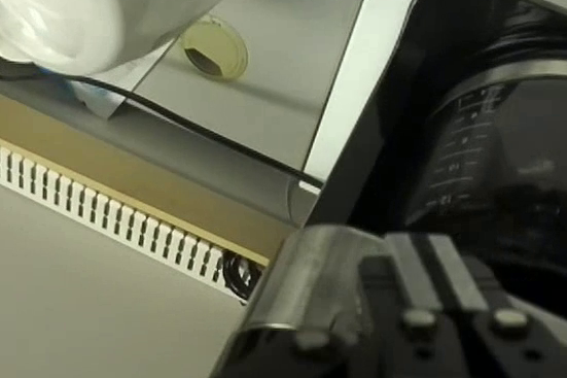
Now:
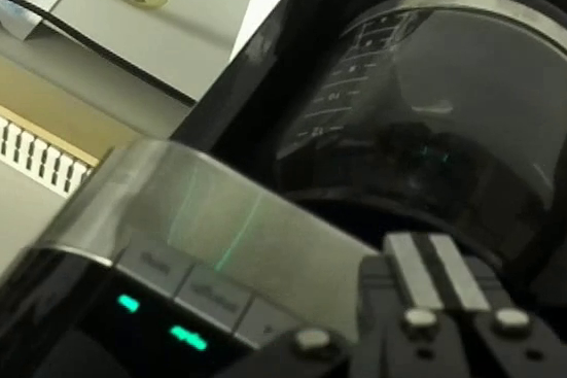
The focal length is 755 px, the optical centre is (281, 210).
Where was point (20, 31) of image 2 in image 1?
[103, 111]
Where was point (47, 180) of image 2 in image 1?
[147, 248]
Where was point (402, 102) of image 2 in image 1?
[510, 166]
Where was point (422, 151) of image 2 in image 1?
[539, 209]
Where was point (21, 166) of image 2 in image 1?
[122, 238]
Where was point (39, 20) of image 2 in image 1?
[123, 99]
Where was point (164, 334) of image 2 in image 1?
out of view
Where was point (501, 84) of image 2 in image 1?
out of view
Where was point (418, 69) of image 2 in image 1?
[522, 135]
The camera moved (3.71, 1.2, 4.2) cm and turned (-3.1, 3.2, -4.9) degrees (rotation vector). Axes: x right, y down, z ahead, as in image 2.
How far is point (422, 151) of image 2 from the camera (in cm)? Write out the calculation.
Same point in image 1: (539, 209)
Lens distortion: small
Corrected for the turn = (539, 209) rotated by (3.1, -3.2, 4.9) degrees = (494, 188)
Parallax in x = 494 - 422 = 72 px
Pixels from centre = 494 - 281 = 213 px
Depth = (focal length · move right - pixels from centre · move ahead) / parallax = (755 · 3.71 - 213 · 4.2) / 72 = (2801.05 - 894.6) / 72 = 1906.45 / 72 = 26.5 cm
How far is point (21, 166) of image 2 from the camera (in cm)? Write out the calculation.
Same point in image 1: (122, 238)
Lens distortion: small
Corrected for the turn = (122, 238) rotated by (3.1, -3.2, 4.9) degrees = (77, 182)
Parallax in x = 77 - 21 = 56 px
Pixels from centre = 77 - 281 = -204 px
Depth = (focal length · move right - pixels from centre · move ahead) / parallax = (755 · 3.71 - (-204) · 4.2) / 56 = (2801.05 - (-856.8)) / 56 = 3657.85 / 56 = 65.3 cm
